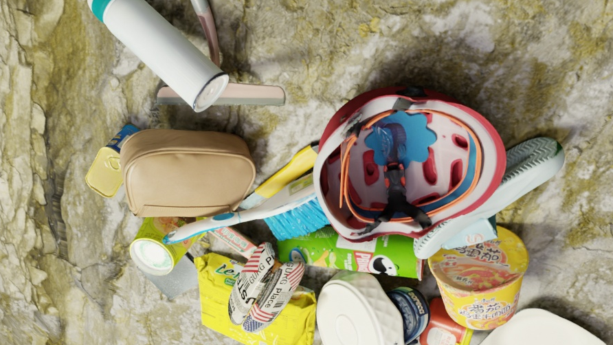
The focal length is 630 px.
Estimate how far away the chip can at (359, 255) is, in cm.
101.8
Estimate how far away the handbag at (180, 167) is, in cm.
98.1
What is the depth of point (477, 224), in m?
0.84
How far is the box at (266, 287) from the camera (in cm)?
103.8
